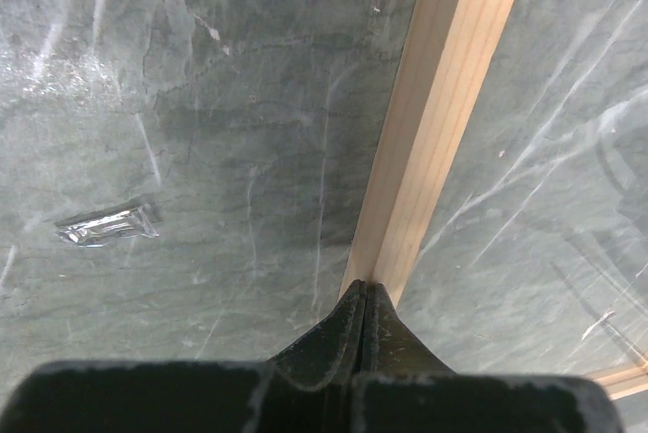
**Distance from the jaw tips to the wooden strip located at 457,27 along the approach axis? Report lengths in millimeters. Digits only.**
27

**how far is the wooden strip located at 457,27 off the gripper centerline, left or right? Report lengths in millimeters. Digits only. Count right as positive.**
23

